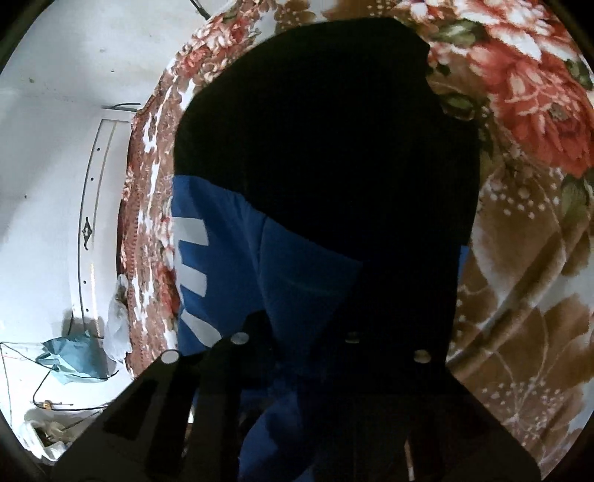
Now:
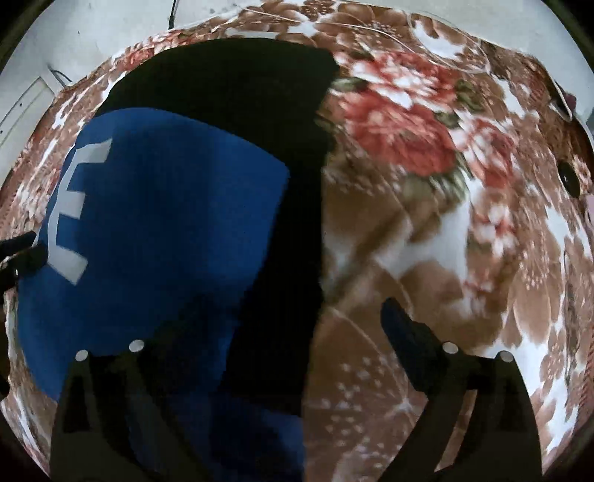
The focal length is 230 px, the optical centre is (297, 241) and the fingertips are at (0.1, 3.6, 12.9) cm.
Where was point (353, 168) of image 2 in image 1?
[513, 177]
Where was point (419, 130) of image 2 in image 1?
[563, 100]
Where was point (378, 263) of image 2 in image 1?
[530, 306]
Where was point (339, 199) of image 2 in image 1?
[503, 224]
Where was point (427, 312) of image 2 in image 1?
[557, 348]
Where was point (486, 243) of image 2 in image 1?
out of view
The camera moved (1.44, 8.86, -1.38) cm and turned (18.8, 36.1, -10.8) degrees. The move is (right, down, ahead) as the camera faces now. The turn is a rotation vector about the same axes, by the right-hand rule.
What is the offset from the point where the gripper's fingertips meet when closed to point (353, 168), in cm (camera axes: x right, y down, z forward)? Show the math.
Same point in image 1: (513, 177)
Lens distortion: large, but it mostly cancels out here
Without the rotation = (513, 177) rotated by (-18.8, -36.1, 10.8) degrees = (324, 281)
Parallax in y = 281 - 168 = 113 px
Pixels from centre = 281 - 241 = 40 px
Depth = (focal length × move down - pixels from centre × move ahead) / parallax = (230 × 8.86 - 40 × (-1.38)) / 113 = (2037.8 - (-55.2)) / 113 = 2093 / 113 = 18.5 cm
Right of the camera ≈ 4.8 cm
Down from the camera ≈ -6.3 cm
From the fingertips = (right, down, depth) - fingertips = (4.8, -6.3, 18.5) - (0.1, 3.6, 12.9) = (4.7, -9.9, 5.6) cm
Is that point where the fingertips would close? no
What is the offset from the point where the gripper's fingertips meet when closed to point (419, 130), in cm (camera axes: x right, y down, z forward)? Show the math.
Same point in image 1: (563, 100)
Lens distortion: too large to triangulate
Depth by eye ≈ 21.2 cm
Right of the camera ≈ 13.9 cm
Down from the camera ≈ -12.6 cm
From the fingertips = (right, down, depth) - fingertips = (13.9, -12.6, 21.2) - (0.1, 3.6, 12.9) = (13.8, -16.2, 8.3) cm
Is that point where the fingertips would close? no
